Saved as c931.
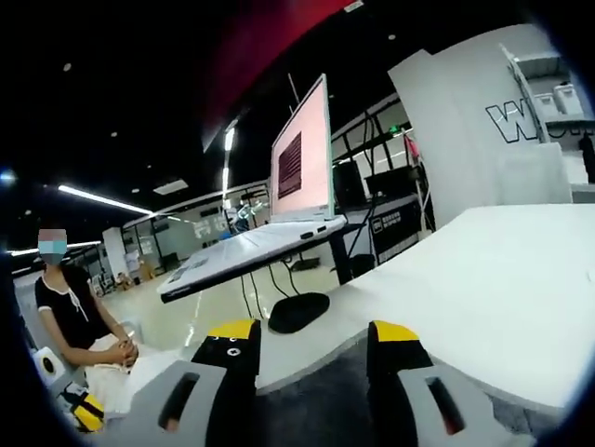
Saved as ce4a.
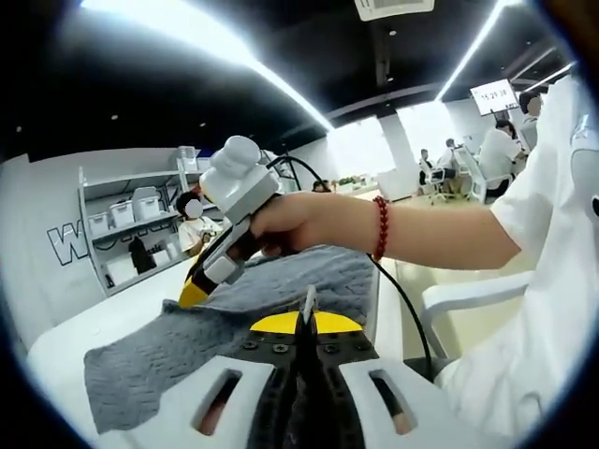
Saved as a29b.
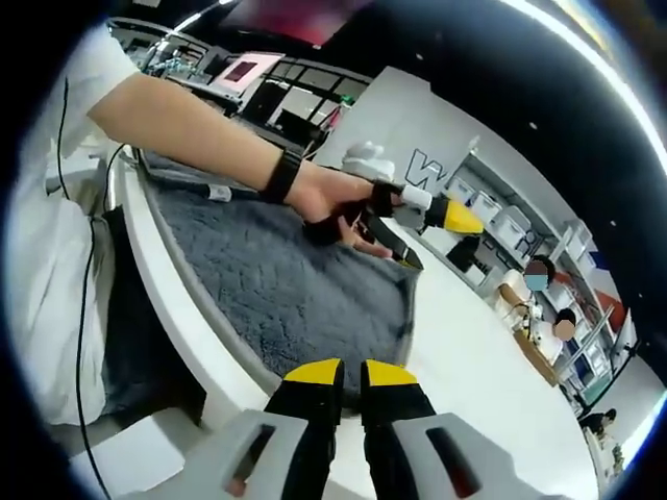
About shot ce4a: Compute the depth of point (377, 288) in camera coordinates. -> 200 mm
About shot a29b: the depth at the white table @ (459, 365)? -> 238 mm
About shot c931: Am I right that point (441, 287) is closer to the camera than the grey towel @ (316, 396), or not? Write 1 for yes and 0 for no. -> 0
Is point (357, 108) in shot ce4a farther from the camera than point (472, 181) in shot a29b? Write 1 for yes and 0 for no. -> 1
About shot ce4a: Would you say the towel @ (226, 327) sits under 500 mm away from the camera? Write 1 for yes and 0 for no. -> 1
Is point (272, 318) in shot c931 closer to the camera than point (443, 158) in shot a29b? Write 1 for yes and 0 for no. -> 1
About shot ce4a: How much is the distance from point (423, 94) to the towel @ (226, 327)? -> 6104 mm
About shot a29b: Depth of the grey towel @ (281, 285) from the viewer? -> 170 mm
